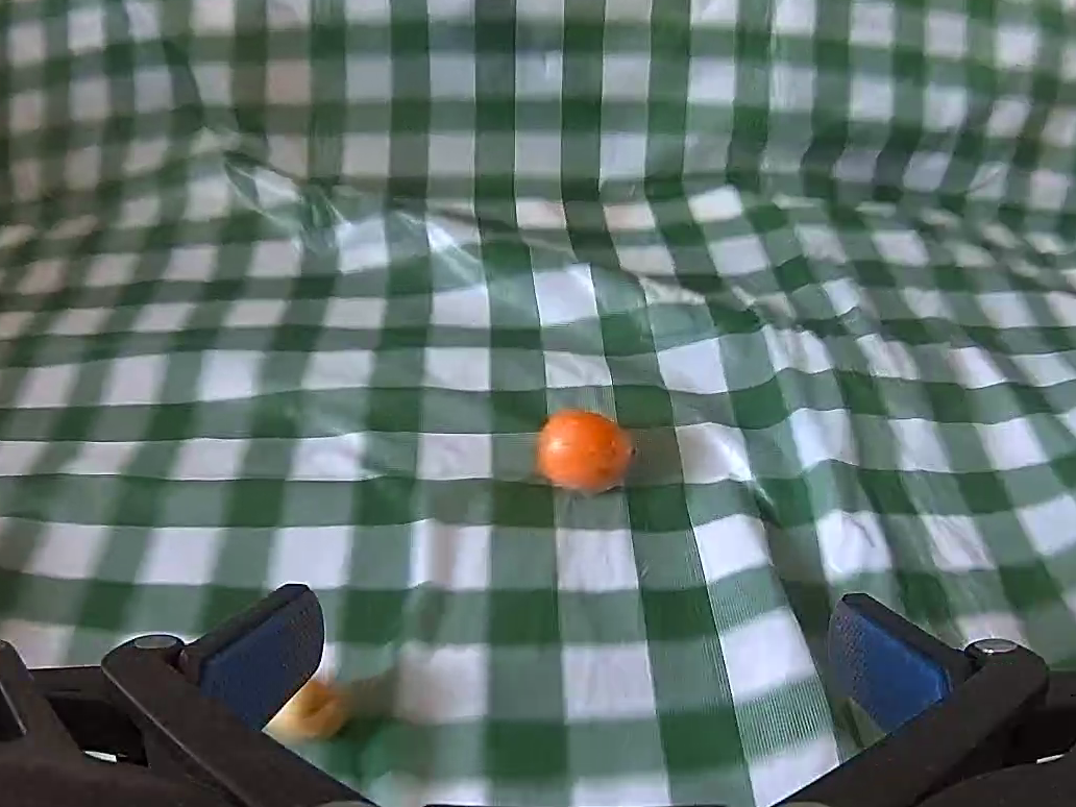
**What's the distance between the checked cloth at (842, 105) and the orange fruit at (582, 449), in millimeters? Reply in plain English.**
The vector from the checked cloth at (842, 105) to the orange fruit at (582, 449) has a length of 347 millimeters.

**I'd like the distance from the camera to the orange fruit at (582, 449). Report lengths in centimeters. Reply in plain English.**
The orange fruit at (582, 449) is at a depth of 33.4 centimeters.

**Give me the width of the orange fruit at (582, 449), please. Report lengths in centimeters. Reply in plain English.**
In reality, the orange fruit at (582, 449) is 4.0 centimeters wide.

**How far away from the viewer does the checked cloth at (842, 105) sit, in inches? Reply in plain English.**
The checked cloth at (842, 105) is at a depth of 20.0 inches.

